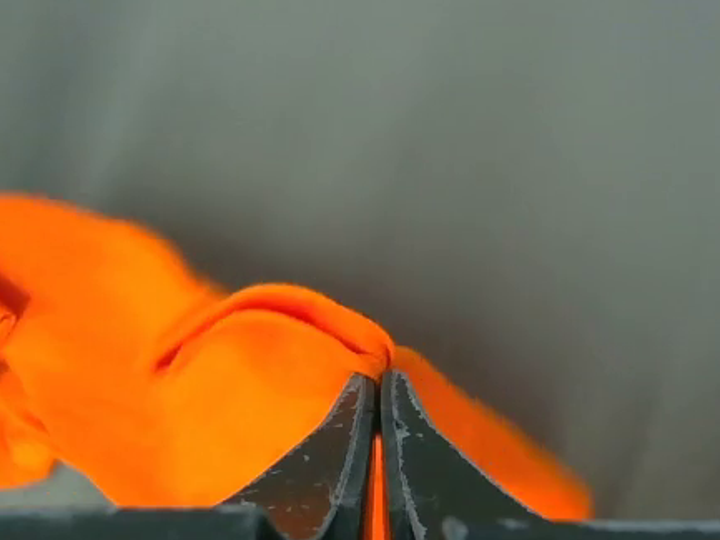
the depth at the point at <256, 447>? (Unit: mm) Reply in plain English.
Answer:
Looking through the camera, the point at <256, 447> is about 381 millimetres away.
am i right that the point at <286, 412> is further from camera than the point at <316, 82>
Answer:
No.
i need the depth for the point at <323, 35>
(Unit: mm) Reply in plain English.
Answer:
The camera is separated from the point at <323, 35> by 468 millimetres.
